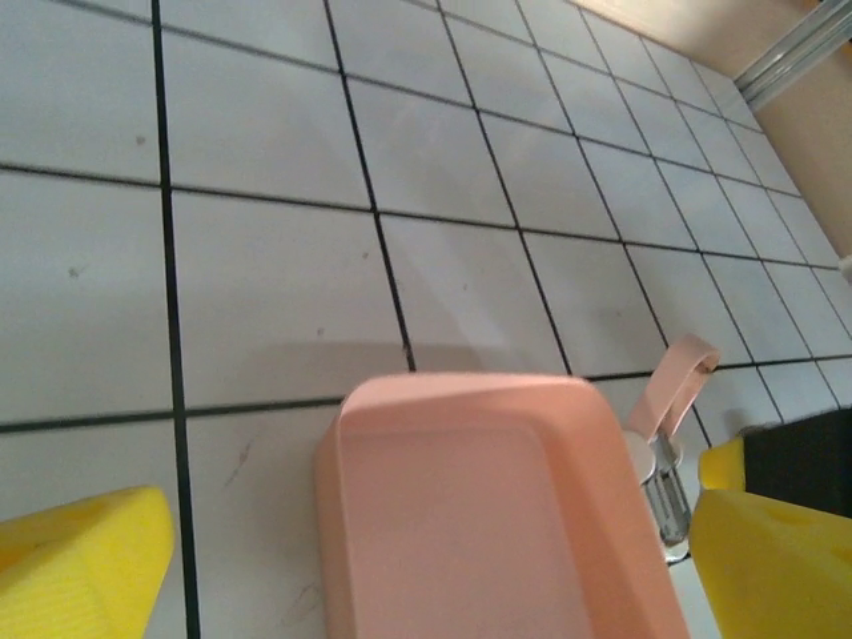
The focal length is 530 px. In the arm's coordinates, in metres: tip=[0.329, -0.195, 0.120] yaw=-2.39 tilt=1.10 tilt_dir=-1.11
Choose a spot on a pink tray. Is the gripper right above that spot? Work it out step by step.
Pink tray: pixel (481, 502)
Spot straight below the gripper: (265, 576)
Error right in the picture ≈ 0.087 m
Error up in the picture ≈ 0.035 m
Picture right, in the arm's axes = (cos(yaw), sin(yaw)) = (cos(-2.39), sin(-2.39)) = (-0.731, -0.683)
Picture up, in the arm's axes = (-sin(yaw), cos(yaw)) = (0.683, -0.731)
Move = error right * picture right + error up * picture up = 0.087 * (-0.731, -0.683) + 0.035 * (0.683, -0.731) = (-0.040, -0.085) m
New position = tip + move = (0.329, -0.195) + (-0.040, -0.085) = (0.289, -0.280) m
Distance to move = sqrt((-0.040)^2 + (-0.085)^2) = 0.094 m
Lined up (within 0.02 m)? 0.094 >= 0.02, so no
